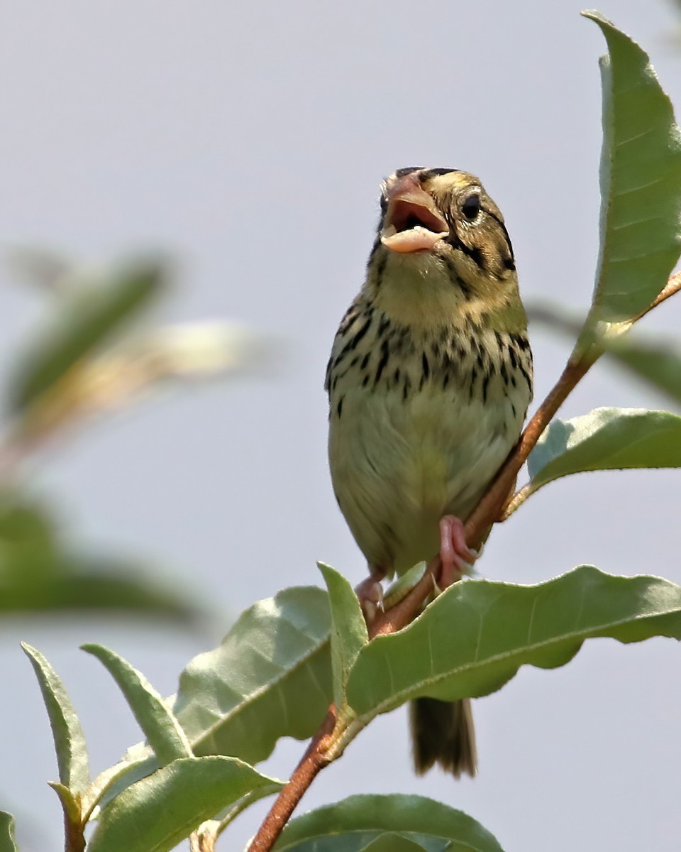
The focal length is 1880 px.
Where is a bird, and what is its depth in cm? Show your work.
Position in the image: (427, 400)
Edges: (414, 767), (435, 170)
Apparent size = sqrt((435 - 414)^2 + (767 - 170)^2) = 597 px
Actual size ≈ 13.4 cm
Distance = focal length * actual size / apparent size = 1880 * 13.4 / 597 = 42.2 cm
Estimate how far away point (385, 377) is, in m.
0.423
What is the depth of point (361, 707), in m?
0.276
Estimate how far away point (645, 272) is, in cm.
29.6
